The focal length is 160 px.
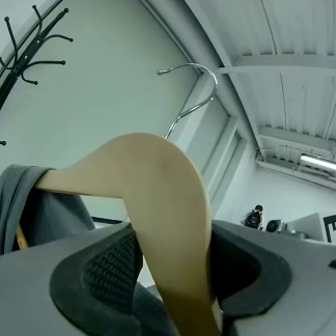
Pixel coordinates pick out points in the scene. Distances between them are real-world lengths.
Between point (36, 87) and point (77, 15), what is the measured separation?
0.624 metres

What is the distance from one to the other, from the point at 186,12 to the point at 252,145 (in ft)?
9.857

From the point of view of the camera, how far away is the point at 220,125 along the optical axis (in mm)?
2412

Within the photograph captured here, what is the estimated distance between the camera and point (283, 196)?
348.5 cm

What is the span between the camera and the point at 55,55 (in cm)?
78.6

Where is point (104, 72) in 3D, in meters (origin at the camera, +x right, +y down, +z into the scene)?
(-0.518, -0.760, 1.063)

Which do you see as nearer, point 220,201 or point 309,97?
point 309,97

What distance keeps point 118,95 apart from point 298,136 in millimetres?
3050

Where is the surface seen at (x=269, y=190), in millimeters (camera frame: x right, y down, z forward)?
(2646, 637, 3714)

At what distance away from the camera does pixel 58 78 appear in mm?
869

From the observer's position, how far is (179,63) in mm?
1488

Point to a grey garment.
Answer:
[18, 207]

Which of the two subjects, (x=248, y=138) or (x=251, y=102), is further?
(x=248, y=138)

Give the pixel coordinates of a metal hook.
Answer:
[215,79]

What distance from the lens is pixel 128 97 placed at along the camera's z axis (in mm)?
1286

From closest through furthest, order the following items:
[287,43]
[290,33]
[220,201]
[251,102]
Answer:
1. [290,33]
2. [287,43]
3. [251,102]
4. [220,201]

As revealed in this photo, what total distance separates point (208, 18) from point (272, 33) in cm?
66.3

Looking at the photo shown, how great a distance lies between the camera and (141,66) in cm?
124.8

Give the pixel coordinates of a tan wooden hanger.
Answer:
[171,219]

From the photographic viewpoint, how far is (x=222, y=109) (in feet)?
7.589
